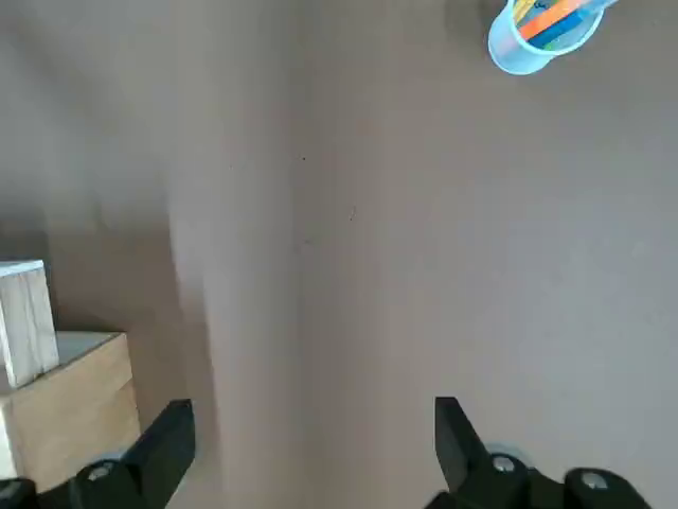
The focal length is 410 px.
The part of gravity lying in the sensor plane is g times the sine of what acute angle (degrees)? 13°
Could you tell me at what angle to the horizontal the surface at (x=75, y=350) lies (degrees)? 89°
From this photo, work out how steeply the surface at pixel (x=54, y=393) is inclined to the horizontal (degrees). 89°
